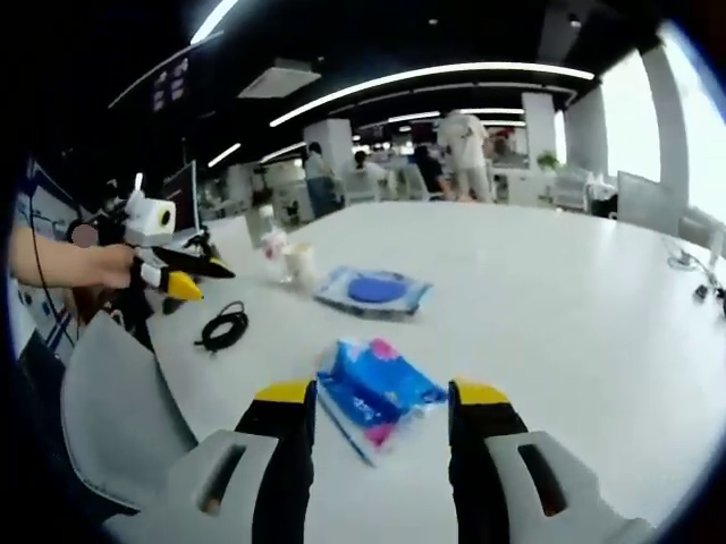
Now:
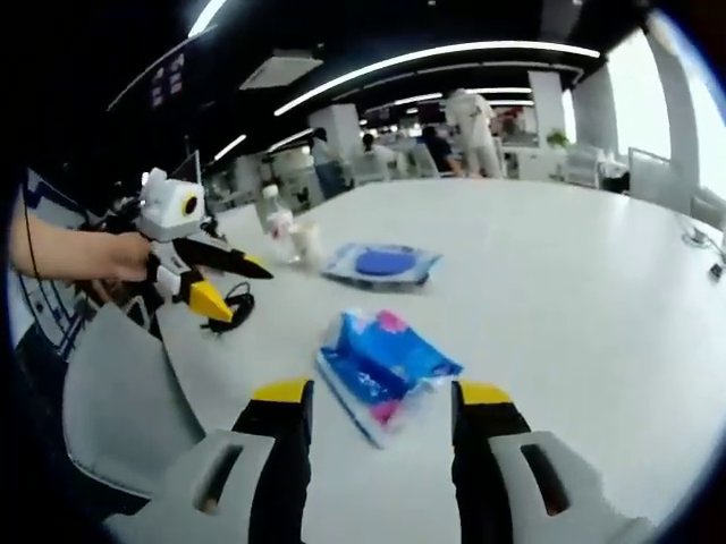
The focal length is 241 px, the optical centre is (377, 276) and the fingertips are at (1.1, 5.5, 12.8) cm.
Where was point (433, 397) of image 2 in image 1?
[423, 421]
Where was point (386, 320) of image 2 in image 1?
[378, 348]
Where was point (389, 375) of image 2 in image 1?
[383, 401]
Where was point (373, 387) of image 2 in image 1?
[367, 411]
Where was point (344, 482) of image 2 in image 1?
[342, 496]
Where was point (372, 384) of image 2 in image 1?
[366, 409]
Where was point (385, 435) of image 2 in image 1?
[378, 455]
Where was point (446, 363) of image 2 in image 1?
[434, 390]
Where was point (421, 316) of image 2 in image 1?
[411, 345]
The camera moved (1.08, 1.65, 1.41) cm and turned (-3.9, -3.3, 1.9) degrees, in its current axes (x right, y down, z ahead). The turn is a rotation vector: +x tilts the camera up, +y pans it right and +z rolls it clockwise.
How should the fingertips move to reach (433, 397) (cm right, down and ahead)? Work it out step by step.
Match in image 1: (423, 421)
Lens distortion: too large to triangulate
Depth by eye ≈ 19.5 cm
Right of the camera ≈ 5.1 cm
Down from the camera ≈ 10.9 cm
From the fingertips = (right, down, depth) - fingertips = (5.1, 10.9, 19.5) - (1.1, 5.5, 12.8) = (4.0, 5.4, 6.7) cm
Between the fingers? no
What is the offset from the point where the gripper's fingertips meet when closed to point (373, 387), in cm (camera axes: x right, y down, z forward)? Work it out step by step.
Match in image 1: (367, 411)
Lens distortion: large, but it has little effect on this depth
Without the rotation = (367, 411) rotated by (3.9, 3.3, -1.9) degrees = (385, 390)
Disparity in x = 385 - 373 = 12 px
Pixels from centre = 385 - 377 = 8 px
Depth = (focal length * move right - pixels from centre * move ahead) / disparity = (241 * 1.08 - 8 * 1.41) / 12 = (260.28 - 11.28) / 12 = 249 / 12 = 20.8 cm
Right of the camera ≈ -0.3 cm
Down from the camera ≈ 10.3 cm
From the fingertips = (right, down, depth) - fingertips = (-0.3, 10.3, 20.8) - (1.1, 5.5, 12.8) = (-1.4, 4.8, 8.0) cm
Between the fingers? no
